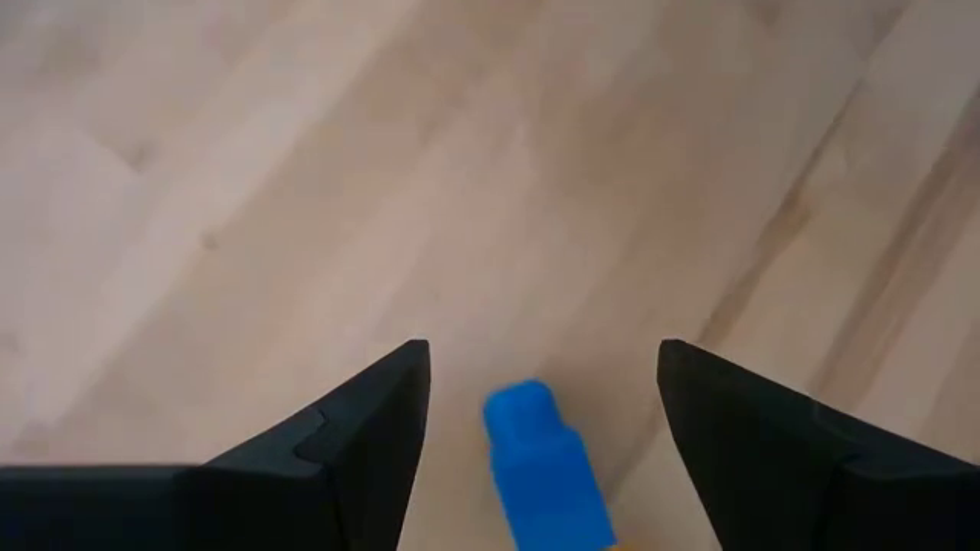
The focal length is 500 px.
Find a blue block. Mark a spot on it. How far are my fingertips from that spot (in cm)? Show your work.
Where the fingertips would meet: at (540, 366), depth ≈ 11.0 cm
Blue block: at (539, 461), depth ≈ 16.7 cm
Ahead = object depth - fingertip depth = 16.7 - 11.0 = 5.7 cm
Right of the fingertips ≈ 0.5 cm
Down from the fingertips ≈ 4.2 cm
Distance = √(ahead² + right² + down²) = √(5.7² + 0.5² + 4.2²) = 7.1 cm
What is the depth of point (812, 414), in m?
0.070
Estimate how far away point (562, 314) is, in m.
0.206
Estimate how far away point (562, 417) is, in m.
0.198
